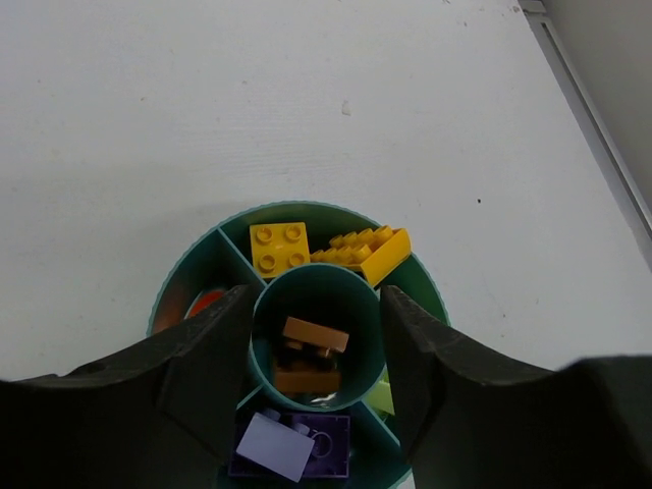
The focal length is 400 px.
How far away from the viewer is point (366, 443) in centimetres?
22.4

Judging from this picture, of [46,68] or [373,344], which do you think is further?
[46,68]

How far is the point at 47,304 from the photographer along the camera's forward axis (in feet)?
0.837

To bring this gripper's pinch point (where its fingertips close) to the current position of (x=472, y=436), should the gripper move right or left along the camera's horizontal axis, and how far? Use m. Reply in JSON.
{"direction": "right", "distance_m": 0.027}

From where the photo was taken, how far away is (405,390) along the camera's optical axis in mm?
99

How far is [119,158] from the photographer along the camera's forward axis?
301mm

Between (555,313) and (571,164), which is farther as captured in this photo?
(571,164)

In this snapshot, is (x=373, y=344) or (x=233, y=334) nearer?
(x=233, y=334)

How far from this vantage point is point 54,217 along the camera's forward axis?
0.275 metres

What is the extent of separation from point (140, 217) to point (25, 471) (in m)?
0.269

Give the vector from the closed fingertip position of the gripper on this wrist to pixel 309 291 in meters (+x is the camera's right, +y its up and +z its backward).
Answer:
(-0.004, -0.005, -0.051)

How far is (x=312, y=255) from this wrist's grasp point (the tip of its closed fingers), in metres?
0.081

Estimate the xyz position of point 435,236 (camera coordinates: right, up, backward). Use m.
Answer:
(0.091, 0.011, -0.339)

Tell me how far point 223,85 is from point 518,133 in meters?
0.293

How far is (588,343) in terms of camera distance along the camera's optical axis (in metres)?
0.335

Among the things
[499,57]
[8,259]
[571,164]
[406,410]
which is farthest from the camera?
[499,57]

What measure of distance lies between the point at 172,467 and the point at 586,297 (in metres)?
0.378

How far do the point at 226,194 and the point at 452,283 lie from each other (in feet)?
0.640

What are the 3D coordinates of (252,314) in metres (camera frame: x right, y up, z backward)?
(-0.029, -0.025, -0.153)

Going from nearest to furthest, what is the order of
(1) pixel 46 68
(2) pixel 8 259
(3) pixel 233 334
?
(3) pixel 233 334 < (2) pixel 8 259 < (1) pixel 46 68

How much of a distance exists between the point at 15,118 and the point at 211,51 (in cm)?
16.3

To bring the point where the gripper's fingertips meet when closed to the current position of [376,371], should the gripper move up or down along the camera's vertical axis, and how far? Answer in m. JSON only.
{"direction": "down", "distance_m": 0.036}

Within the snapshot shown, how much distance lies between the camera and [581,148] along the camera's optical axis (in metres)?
0.419

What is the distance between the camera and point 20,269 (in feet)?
0.849

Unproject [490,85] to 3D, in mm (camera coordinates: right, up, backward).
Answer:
(173, 177, -423)

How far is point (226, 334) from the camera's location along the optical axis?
11.5cm

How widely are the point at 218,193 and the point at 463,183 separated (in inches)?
8.56
